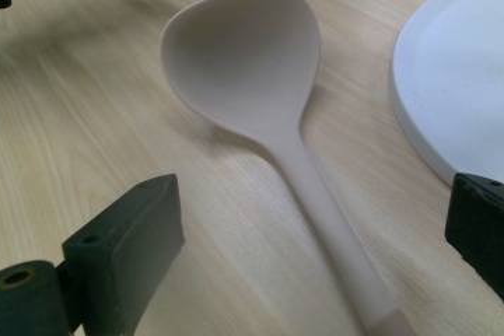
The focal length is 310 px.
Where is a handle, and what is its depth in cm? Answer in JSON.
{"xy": [374, 303], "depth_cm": 12.4}
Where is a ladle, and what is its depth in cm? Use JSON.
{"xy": [240, 45], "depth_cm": 17.2}
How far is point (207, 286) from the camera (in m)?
0.14
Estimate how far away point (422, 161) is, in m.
0.15
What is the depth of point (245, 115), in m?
0.18
